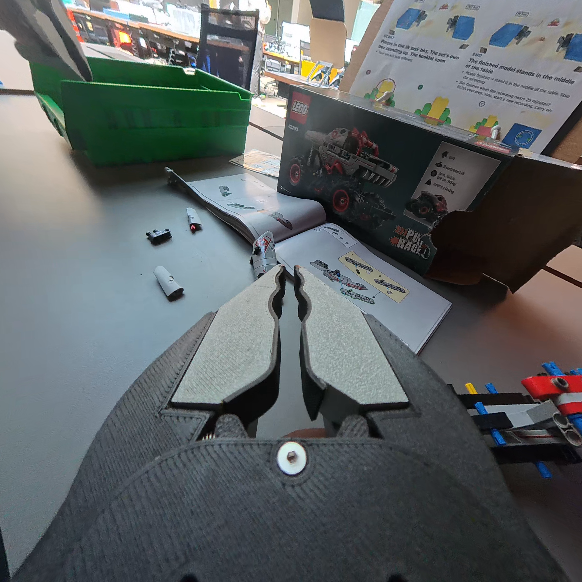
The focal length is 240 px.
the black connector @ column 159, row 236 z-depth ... 269 millimetres
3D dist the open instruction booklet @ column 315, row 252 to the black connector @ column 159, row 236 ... 177 millimetres
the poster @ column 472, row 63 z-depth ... 325 millimetres
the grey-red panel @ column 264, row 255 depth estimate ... 257 millimetres
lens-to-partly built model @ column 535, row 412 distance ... 147 millimetres
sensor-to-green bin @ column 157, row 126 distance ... 375 millimetres
